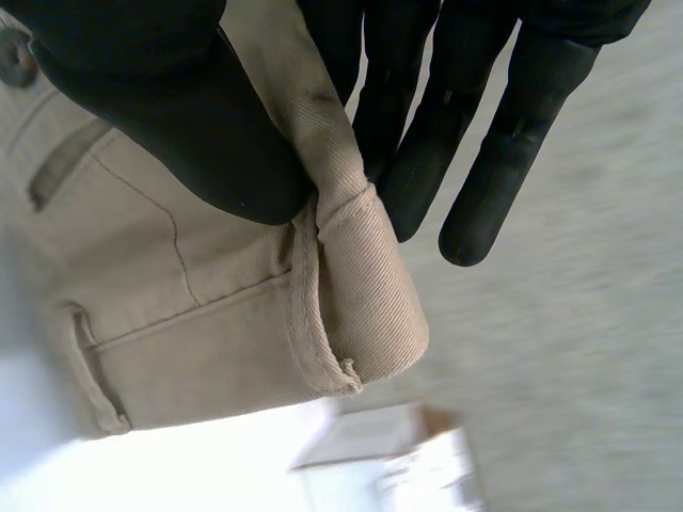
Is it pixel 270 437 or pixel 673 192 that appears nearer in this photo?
pixel 270 437

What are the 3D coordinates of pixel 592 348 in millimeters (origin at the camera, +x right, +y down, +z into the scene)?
(309, 116, 505)

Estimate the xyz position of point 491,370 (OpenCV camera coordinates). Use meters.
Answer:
(0.198, 0.152, 0.539)

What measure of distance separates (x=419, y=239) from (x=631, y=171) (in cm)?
26.0

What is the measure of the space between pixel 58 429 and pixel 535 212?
51.7 centimetres

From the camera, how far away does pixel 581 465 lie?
1.673 feet

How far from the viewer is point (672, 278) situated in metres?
0.481

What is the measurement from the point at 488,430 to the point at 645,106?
43.8cm

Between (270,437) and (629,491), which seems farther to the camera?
(629,491)

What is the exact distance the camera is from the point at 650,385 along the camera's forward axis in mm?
488

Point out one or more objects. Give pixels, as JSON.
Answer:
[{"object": "button", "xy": [16, 59]}, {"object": "pocket slit", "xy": [64, 160]}]

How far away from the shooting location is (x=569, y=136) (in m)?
0.511

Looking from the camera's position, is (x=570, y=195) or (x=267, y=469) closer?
(x=267, y=469)

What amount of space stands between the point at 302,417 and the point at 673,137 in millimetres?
538

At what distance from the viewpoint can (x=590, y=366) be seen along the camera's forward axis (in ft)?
1.659

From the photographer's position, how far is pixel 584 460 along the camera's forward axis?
0.509 meters

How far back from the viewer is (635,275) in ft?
1.613

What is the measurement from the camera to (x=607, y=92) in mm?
498
